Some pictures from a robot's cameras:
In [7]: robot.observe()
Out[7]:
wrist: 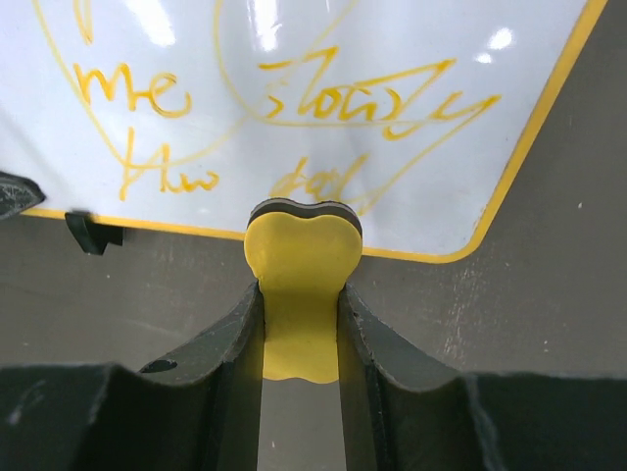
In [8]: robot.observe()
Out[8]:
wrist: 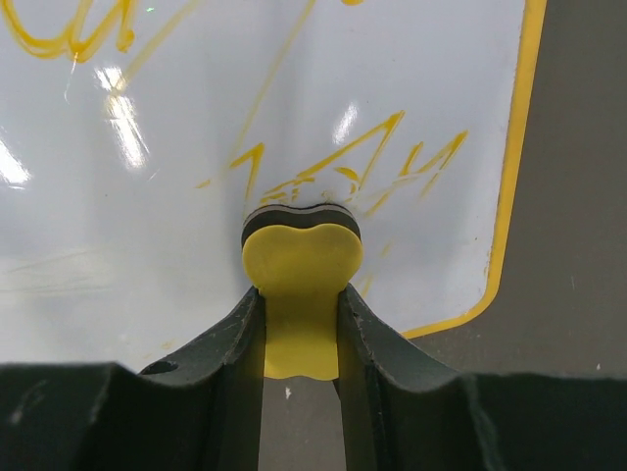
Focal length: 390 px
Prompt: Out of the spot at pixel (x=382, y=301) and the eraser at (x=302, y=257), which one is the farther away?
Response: the spot at pixel (x=382, y=301)

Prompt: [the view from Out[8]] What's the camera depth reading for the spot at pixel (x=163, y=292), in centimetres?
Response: roughly 14.4 centimetres

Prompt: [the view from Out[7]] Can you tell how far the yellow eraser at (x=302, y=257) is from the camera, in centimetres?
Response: roughly 12.5 centimetres

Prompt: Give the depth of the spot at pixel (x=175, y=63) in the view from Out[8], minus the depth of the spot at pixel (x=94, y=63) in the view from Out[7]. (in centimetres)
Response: -8.2 centimetres

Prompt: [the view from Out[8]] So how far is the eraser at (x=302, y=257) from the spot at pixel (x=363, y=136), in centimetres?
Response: roughly 4.4 centimetres

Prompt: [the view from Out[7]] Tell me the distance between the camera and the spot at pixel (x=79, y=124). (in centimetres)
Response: roughly 20.1 centimetres

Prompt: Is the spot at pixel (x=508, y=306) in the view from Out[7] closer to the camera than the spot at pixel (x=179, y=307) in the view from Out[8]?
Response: nope

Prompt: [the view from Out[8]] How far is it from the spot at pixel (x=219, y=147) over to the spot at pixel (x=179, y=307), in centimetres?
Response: roughly 6.8 centimetres

